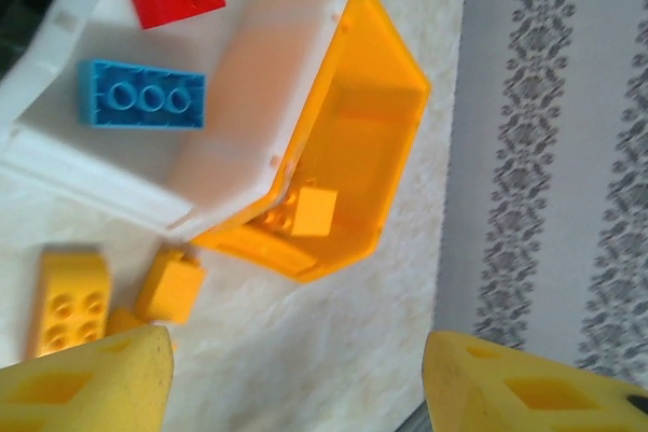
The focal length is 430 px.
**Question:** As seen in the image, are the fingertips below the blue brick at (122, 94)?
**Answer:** Yes.

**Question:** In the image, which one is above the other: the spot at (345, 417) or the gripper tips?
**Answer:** The gripper tips.

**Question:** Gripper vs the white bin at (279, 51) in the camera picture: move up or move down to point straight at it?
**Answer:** Up.

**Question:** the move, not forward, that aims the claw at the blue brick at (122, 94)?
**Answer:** 89 mm left / 24 mm up.

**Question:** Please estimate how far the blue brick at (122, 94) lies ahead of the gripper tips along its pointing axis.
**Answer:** 143 mm.

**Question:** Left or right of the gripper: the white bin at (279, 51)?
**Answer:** Left.

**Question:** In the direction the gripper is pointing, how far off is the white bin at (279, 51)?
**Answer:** 187 mm.

